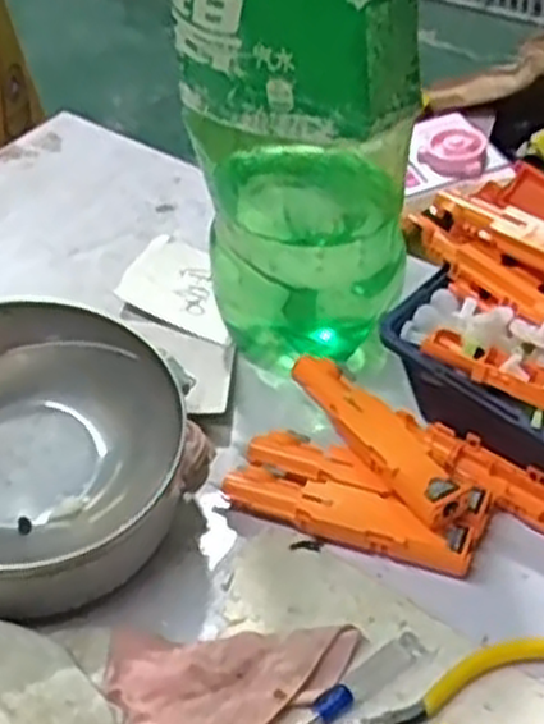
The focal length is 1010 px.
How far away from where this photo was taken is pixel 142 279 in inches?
23.60

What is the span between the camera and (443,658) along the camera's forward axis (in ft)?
1.38

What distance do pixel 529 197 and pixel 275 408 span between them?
0.17 meters

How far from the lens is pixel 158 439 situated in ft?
1.50

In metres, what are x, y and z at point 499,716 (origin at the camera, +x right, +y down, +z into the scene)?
(0.092, 0.144, 0.401)

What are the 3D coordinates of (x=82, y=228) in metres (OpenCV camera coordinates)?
(-0.123, -0.086, 0.659)

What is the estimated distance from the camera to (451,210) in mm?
508

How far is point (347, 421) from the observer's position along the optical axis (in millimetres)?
478

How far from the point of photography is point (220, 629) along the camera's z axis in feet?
1.44

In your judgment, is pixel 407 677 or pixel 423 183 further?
pixel 423 183

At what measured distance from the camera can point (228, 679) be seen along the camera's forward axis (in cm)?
40.9

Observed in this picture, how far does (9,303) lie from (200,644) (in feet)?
0.60

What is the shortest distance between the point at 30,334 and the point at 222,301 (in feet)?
0.38

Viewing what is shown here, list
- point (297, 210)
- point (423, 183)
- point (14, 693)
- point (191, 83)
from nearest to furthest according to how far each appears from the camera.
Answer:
point (14, 693) → point (191, 83) → point (297, 210) → point (423, 183)

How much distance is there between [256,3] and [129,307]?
0.23m

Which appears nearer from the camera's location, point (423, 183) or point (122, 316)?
point (122, 316)

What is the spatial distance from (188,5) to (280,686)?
0.935 feet

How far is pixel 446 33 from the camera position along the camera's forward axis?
6.359 feet

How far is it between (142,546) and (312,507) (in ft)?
0.26

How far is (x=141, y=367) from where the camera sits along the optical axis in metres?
0.47

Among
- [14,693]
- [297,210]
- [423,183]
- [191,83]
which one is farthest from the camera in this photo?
[423,183]

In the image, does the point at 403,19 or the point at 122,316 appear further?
the point at 122,316

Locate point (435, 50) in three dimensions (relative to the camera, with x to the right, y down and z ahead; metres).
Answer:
(0.304, -0.577, 1.905)
